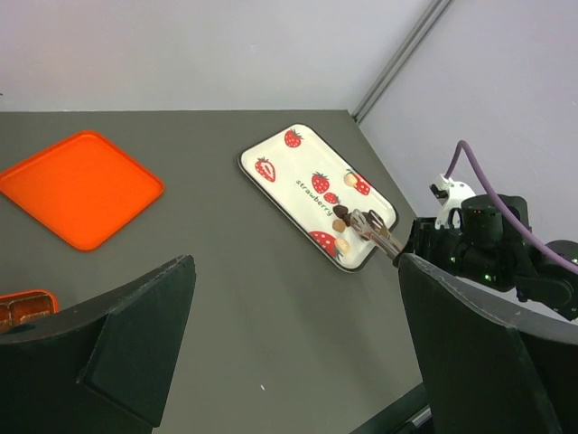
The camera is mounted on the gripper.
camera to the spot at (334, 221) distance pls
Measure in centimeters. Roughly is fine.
I'd estimate 78 centimeters.

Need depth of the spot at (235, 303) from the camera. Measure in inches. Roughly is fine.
Estimated at 23 inches.

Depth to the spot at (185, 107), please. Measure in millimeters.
Roughly 771 millimeters from the viewpoint.

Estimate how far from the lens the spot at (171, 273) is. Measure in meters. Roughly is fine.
Maybe 0.12 meters.

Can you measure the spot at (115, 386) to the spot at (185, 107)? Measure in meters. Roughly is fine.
Looks like 0.77 meters.

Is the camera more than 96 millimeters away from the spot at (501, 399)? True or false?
False

